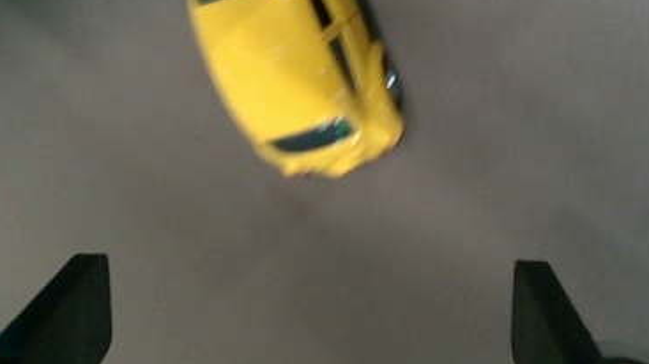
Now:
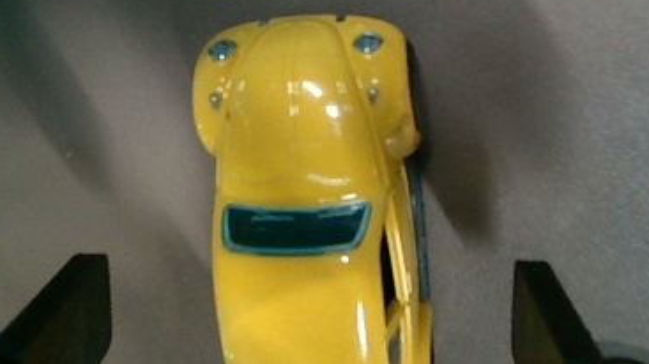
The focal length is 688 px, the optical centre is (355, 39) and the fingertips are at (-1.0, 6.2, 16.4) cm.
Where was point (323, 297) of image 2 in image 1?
[269, 14]
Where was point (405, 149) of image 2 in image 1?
out of view
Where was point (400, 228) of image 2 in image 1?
out of view
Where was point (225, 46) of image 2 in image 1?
out of view
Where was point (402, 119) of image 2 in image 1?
out of view
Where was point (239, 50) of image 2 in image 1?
out of view
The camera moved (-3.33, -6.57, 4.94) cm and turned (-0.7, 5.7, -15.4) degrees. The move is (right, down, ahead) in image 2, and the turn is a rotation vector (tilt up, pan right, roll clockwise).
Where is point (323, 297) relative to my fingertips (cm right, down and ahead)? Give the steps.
Same point in image 1: (269, 14)
Lens distortion: small
Corrected for the turn = (269, 14) rotated by (0.7, -5.7, 15.4) degrees = (210, -26)
Disparity in y = -26 - 297 = -323 px
Pixels from centre = -26 - 39 = -65 px
Depth = (focal length * move down - pixels from centre * move ahead) / disparity = (688 * (-6.57) - (-65) * 4.94) / (-323) = (-4520.16 - (-321.1)) / (-323) = -4199.06 / (-323) = 13.0 cm
Right of the camera = (x - centre x) * depth / focal length = (323 - 355) * 13.0 / 688 = -0.6 cm
Down from the camera = (y - centre y) * depth / focal length = (297 - 39) * 13.0 / 688 = 4.9 cm
Offset = (right, down, depth) - fingertips = (-0.6, 4.9, 13.0) - (-1.0, 6.2, 16.4) = (0.4, -1.3, -3.4) cm
Between the fingers? maybe
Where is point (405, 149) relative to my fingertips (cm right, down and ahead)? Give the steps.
Same point in image 1: out of view, so can't triangulate
Depth ~ 15.1 cm
Right of the camera = (x - centre x) * depth / focal length = (405 - 355) * 15.1 / 688 = 1.1 cm
Down from the camera = (y - centre y) * depth / focal length = (149 - 39) * 15.1 / 688 = 2.4 cm
Offset = (right, down, depth) - fingertips = (1.1, 2.4, 15.1) - (-1.0, 6.2, 16.4) = (2.1, -3.8, -1.3) cm
Between the fingers? no
